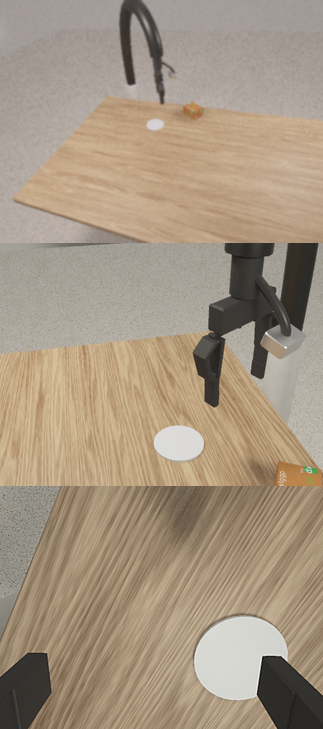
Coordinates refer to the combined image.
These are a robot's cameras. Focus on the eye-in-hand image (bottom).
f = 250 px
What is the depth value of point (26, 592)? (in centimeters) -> approx. 23.2 centimeters
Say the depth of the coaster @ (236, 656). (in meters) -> approx. 0.244 meters
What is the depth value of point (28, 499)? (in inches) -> approx. 37.2 inches
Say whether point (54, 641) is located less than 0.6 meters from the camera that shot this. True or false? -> true
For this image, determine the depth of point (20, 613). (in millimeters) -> approx. 238 millimeters
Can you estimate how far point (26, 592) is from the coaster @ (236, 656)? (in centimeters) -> approx. 20.8 centimeters
